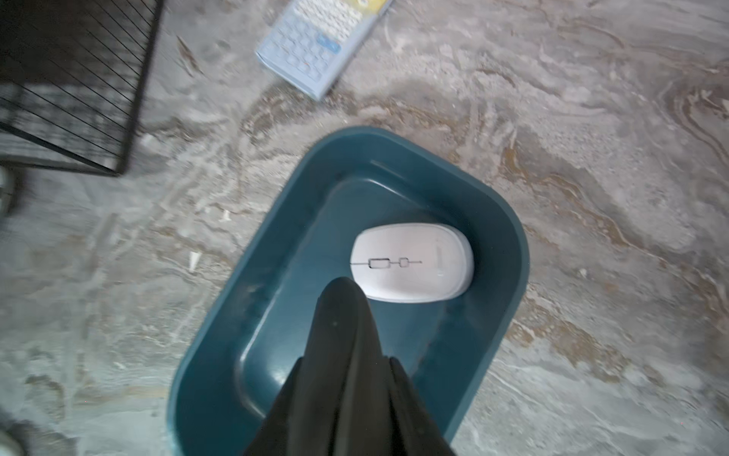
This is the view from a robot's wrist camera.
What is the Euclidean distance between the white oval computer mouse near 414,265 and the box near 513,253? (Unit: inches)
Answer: 2.6in
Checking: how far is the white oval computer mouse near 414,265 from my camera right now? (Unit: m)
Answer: 0.200m
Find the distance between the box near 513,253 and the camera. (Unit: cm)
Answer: 16.6cm
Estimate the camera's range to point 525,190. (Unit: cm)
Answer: 22.9cm
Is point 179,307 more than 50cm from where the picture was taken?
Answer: No
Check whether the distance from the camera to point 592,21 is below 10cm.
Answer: No
